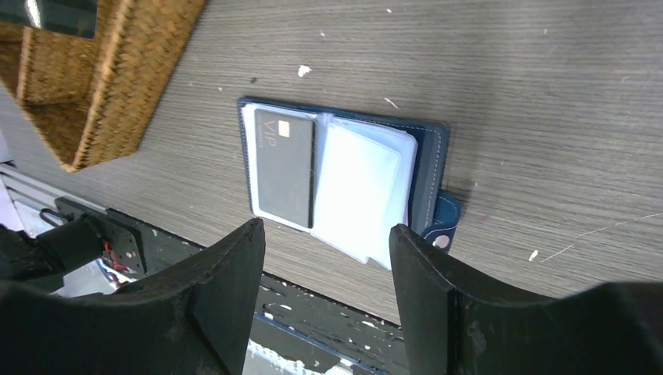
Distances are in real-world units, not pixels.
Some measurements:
straight-line distance pixel (576, 264) to pixel (36, 211): 785 millimeters
distance camera to pixel (364, 250): 238 millimeters
closer one (pixel (576, 264), pixel (272, 53)): Pixel (576, 264)
camera depth of pixel (36, 211): 599 millimeters
distant one of pixel (505, 275), pixel (589, 198): Pixel (505, 275)
